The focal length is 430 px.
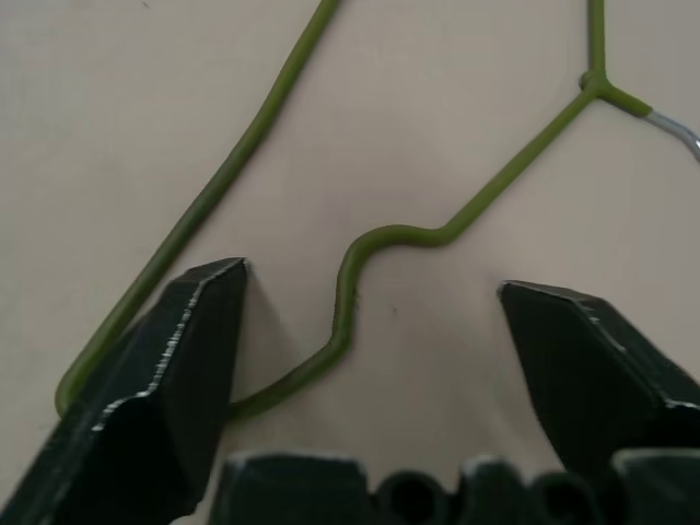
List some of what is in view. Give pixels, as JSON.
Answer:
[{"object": "bent wire", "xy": [348, 287]}]

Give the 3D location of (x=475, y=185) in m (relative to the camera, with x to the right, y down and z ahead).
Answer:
(0.038, -0.022, 0.125)

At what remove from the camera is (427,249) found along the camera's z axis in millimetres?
116

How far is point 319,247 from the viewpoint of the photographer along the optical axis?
11.0 cm

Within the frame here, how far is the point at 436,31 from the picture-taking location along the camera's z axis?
0.137 m

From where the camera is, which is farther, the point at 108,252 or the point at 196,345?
the point at 108,252

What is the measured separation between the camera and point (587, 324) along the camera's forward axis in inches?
2.71

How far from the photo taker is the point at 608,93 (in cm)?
14.1

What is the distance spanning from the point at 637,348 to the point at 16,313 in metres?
0.118

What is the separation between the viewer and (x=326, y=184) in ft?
0.380

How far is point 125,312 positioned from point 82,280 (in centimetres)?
1.3

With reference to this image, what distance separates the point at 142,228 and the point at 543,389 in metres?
0.095

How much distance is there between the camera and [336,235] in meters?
0.112

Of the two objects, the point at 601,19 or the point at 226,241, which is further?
the point at 601,19

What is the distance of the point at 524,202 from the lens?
127 mm

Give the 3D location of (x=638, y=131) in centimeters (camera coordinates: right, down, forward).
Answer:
(10.1, -4.5, 14.7)

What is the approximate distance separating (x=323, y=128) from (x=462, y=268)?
5.4 cm

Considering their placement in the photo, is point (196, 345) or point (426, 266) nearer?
point (196, 345)
